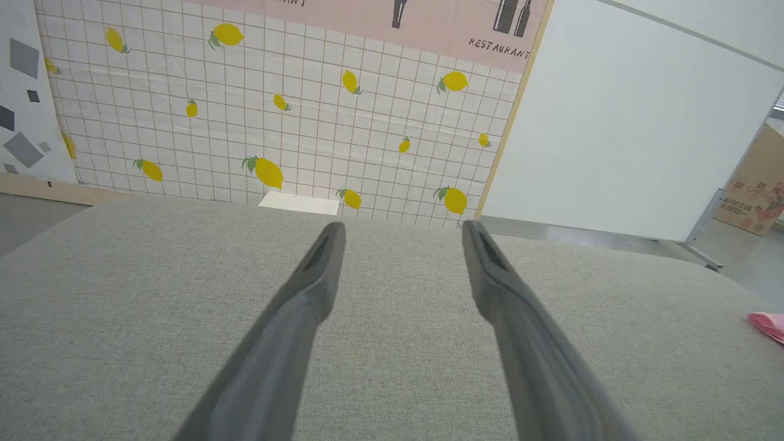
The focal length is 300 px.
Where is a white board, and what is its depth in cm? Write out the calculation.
Pixel: (646, 105)
Endpoints: (603, 230), (674, 29)
Apparent size = √((674 - 603)² + (230 - 29)²) = 213 px
Physical size ≈ 75.0 cm
Depth = focal length × physical size / apparent size = 300 × 75.0 / 213 = 105.6 cm
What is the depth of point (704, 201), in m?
1.224
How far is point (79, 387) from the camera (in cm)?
18.1
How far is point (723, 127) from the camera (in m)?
1.078
